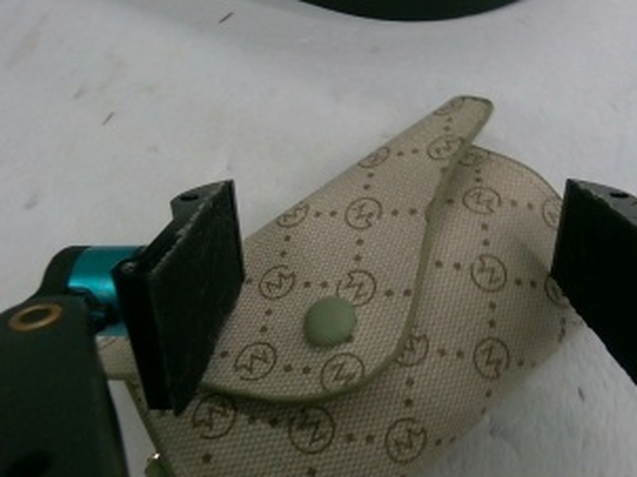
**From where this photo was taken, how far away is the patterned pouch near (368, 330) (cm)? No need to be exact. Digits only.**
9

**From where this photo was taken, how far away is the surface at (49, 305) (cm)? No need to be exact. Digits only.**
7

**From where this photo was taken, how far away is the surface at (604, 320) (cm)? No need to be exact. Digits only.**
8

**From where this photo was taken, how far away is the surface at (144, 236) (cm)? No need to be exact. Digits only.**
13

**From where this photo was taken, how far away is the surface at (633, 400) (cm)? No need to be exact. Digits only.**
10

**From where this photo was taken, how far away is the surface at (358, 343) (cm)? No need to be exact. Digits only.**
9

**depth check: the surface at (556, 446) vs the surface at (95, 64), which is farther**
surface at (95, 64)

